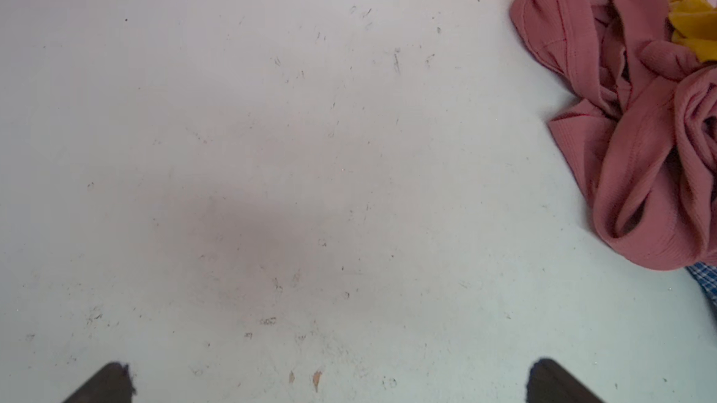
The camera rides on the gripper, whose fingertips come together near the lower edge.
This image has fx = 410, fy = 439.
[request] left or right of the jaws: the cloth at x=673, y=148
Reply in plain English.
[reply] Confirmed: right.
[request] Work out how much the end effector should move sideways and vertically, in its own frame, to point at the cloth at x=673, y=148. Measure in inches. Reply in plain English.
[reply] You'd move 8.9 inches to the right and 1.1 inches down.
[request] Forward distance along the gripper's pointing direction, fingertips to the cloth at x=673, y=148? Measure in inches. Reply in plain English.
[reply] The cloth at x=673, y=148 is 6.8 inches ahead.
